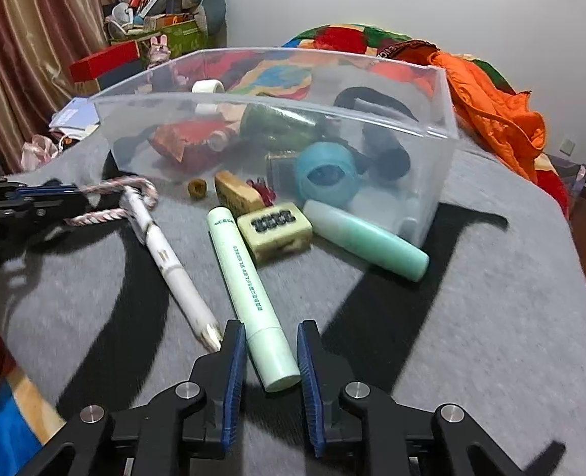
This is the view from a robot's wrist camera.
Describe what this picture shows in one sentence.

A black gripper reaches toward a pale green stick on a grey and black striped cloth, with a clear plastic bin of assorted items behind it.

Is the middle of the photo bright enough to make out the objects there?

Yes, it is well lit

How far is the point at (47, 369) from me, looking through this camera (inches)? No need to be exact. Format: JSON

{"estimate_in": 4}

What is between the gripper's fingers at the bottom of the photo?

A pale green stick-like object

